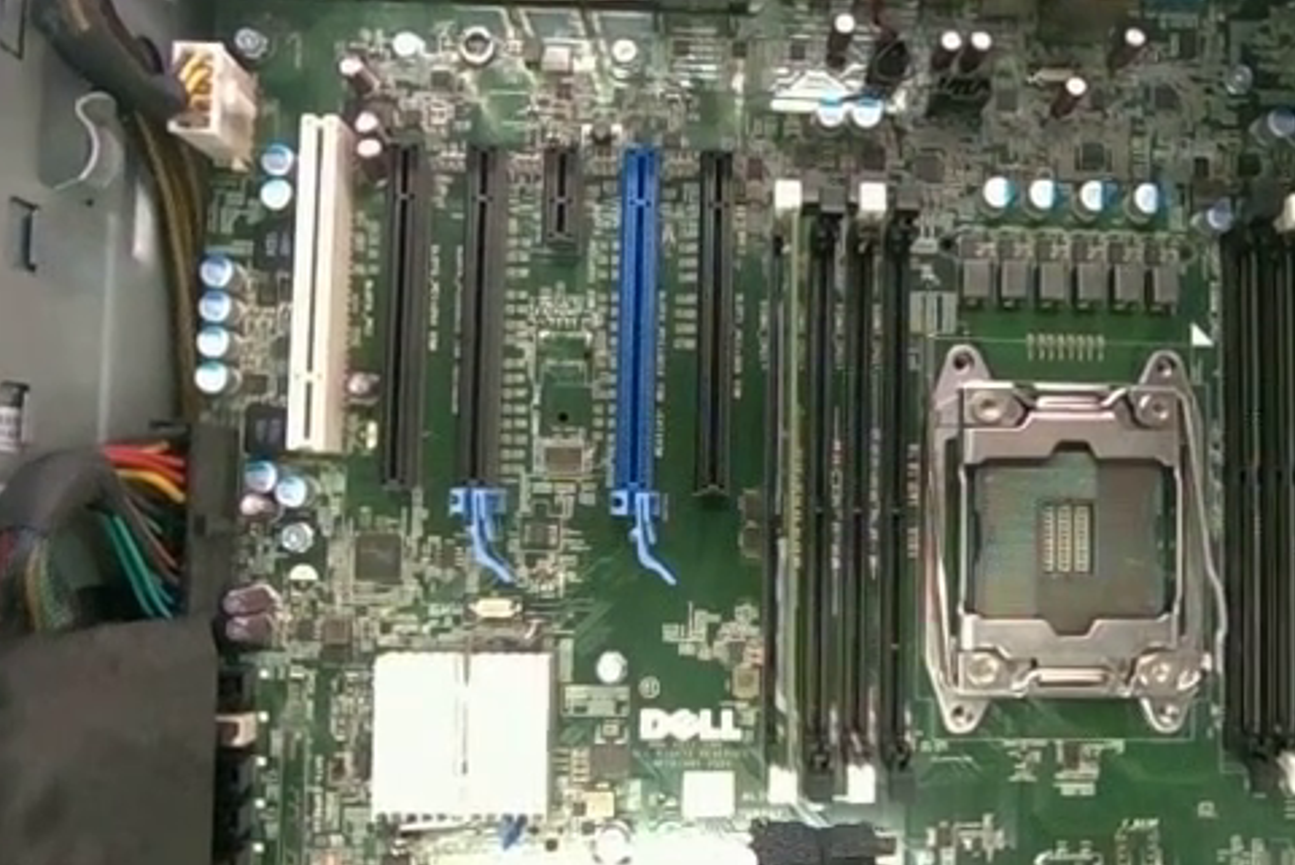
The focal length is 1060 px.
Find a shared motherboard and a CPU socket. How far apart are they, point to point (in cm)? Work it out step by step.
Shared motherboard: pixel (817, 408), depth: about 28.6 cm
CPU socket: pixel (1070, 564), depth: about 28.6 cm
Offset across the image: about 8.0 cm
Depth offset = 28.6 - 28.6 = 0.0 cm
Distance = sqrt(offset across the image^2 + depth offset^2) = sqrt(8.0^2 + 0.0^2) = 8.0 cm
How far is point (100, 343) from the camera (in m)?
0.25
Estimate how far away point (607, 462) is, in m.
0.28
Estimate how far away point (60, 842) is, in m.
0.19
